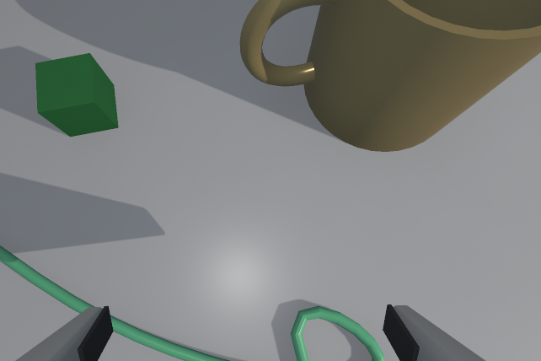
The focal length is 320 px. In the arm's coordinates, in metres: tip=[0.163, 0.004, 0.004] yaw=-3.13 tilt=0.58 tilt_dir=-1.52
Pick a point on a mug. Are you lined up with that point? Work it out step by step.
Mug: pixel (406, 59)
Spot straight below the gripper: (249, 303)
Offset right in the picture: about 0.056 m
Offset up in the picture: about 0.086 m
Picture right, in the arm's axes = (cos(yaw), sin(yaw)) = (cos(-3.13), sin(-3.13)) = (-1.000, -0.012)
Picture up, in the arm's axes = (-sin(yaw), cos(yaw)) = (0.012, -1.000)
Move = offset right * picture right + offset up * picture up = 0.056 * (-1.000, -0.012) + 0.086 * (0.012, -1.000) = (-0.055, -0.087) m
Goal = tip + move = (0.163, 0.004) + (-0.055, -0.087) = (0.108, -0.083) m
Length of the move = sqrt((-0.055)^2 + (-0.087)^2) = 0.103 m
Lined up (within 0.02 m)? 0.103 >= 0.02, so no
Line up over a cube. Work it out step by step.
Cube: pixel (76, 95)
Spot straight below the gripper: (249, 303)
Offset right in the picture: about -0.086 m
Offset up in the picture: about 0.102 m
Picture right, in the arm's axes = (cos(yaw), sin(yaw)) = (cos(-3.13), sin(-3.13)) = (-1.000, -0.012)
Picture up, in the arm's axes = (-sin(yaw), cos(yaw)) = (0.012, -1.000)
Move = offset right * picture right + offset up * picture up = -0.086 * (-1.000, -0.012) + 0.102 * (0.012, -1.000) = (0.087, -0.101) m
Goal = tip + move = (0.163, 0.004) + (0.087, -0.101) = (0.250, -0.097) m
Length of the move = sqrt(0.087^2 + (-0.101)^2) = 0.133 m
Lined up before moving (within 0.02 m)? 0.133 >= 0.02, so no
